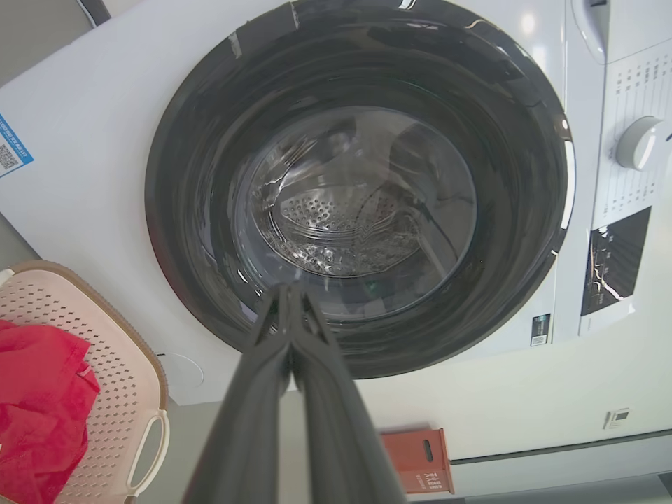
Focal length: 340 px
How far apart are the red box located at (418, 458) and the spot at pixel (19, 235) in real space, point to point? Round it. 155 centimetres
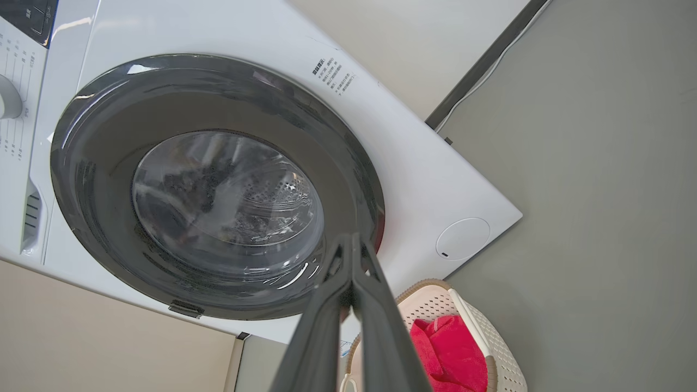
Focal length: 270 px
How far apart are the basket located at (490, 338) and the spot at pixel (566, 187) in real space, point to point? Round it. 30 centimetres
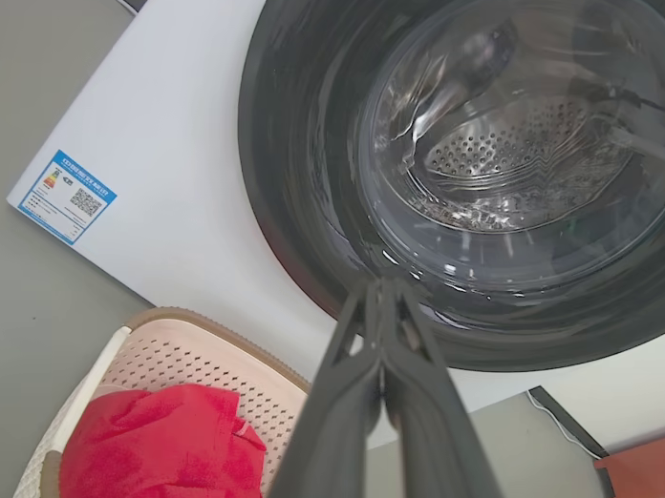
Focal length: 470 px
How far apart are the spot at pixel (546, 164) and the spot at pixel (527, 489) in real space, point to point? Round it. 94 centimetres
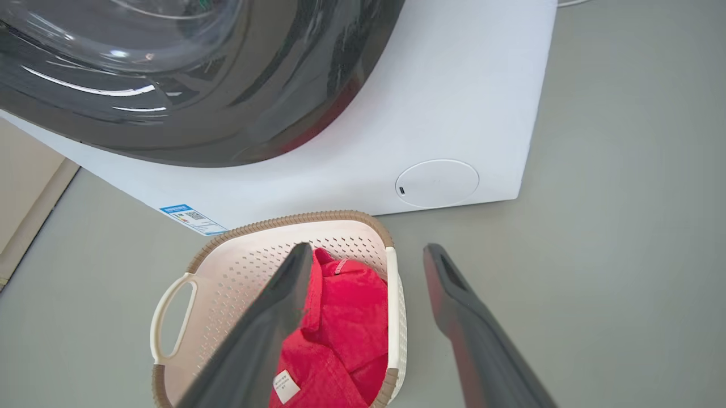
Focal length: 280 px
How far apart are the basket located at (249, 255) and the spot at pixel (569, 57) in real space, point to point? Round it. 61 centimetres
